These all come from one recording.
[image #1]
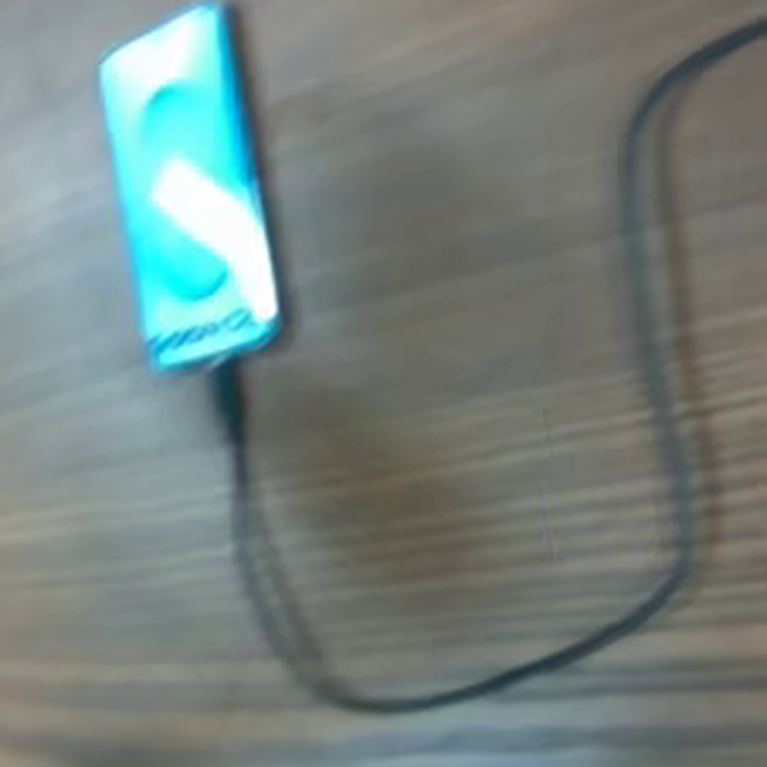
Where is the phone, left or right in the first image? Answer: left
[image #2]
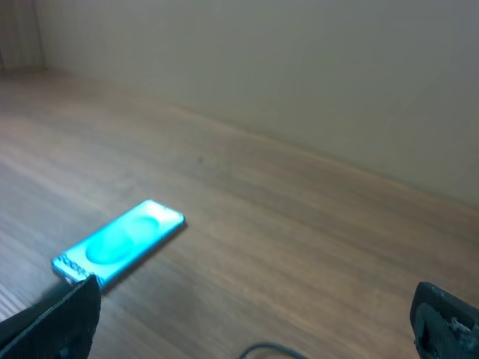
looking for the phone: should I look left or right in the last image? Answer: left
